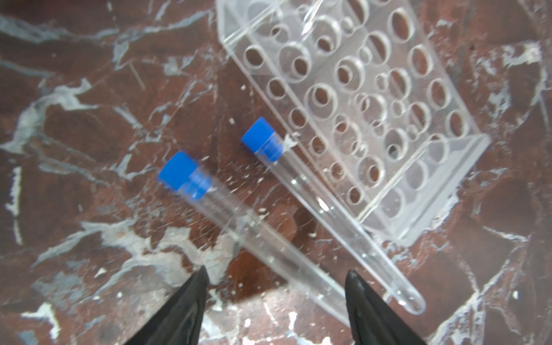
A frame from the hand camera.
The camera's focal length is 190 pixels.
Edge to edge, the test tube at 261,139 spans 17 millimetres.
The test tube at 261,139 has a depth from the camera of 99 millimetres.
